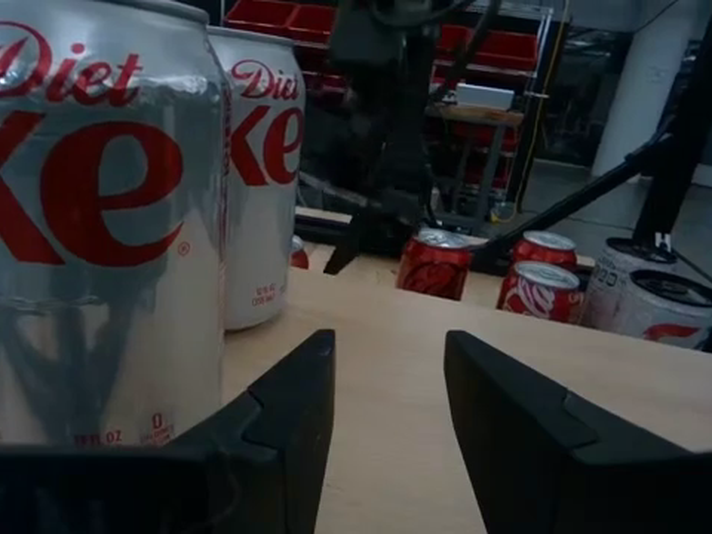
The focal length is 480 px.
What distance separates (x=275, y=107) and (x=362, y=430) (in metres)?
0.13

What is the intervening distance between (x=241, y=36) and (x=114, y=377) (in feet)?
0.43

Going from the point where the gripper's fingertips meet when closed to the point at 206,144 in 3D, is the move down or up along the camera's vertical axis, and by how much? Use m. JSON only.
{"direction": "up", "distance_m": 0.049}

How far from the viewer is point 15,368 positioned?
110 mm

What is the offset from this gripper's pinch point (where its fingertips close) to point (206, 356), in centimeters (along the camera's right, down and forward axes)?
(-5.2, 0.6, 2.9)

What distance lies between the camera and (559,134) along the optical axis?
3.92 meters

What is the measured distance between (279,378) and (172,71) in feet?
0.22

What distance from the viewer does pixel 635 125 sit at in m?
3.69

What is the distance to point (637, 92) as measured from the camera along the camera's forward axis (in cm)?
365.1

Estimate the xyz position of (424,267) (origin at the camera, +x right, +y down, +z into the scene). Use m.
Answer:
(0.063, 0.001, 0.439)

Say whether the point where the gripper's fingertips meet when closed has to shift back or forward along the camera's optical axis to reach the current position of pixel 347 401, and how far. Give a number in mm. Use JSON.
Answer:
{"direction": "forward", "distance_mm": 79}

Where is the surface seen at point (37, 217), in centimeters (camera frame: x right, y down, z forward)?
(-6.4, -1.0, 9.5)

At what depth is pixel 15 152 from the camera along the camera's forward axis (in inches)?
3.53

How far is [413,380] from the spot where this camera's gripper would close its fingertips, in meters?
0.10

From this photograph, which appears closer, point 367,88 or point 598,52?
point 367,88

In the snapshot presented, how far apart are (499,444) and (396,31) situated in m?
0.37

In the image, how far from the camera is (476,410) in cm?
8.6

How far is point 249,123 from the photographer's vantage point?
18.2cm

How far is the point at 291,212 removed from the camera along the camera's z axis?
21.6 cm

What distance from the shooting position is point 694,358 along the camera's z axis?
256 millimetres

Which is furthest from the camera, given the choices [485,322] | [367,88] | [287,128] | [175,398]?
[367,88]

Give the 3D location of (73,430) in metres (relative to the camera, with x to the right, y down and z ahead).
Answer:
(-0.070, 0.041, 0.118)

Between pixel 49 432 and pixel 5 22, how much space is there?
0.09 metres

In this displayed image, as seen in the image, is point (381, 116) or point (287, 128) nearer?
point (287, 128)

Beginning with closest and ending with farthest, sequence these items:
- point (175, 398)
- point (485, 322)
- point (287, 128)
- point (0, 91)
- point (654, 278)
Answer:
point (0, 91), point (175, 398), point (287, 128), point (485, 322), point (654, 278)

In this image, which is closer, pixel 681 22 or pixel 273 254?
pixel 273 254

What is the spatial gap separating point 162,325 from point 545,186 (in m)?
4.05
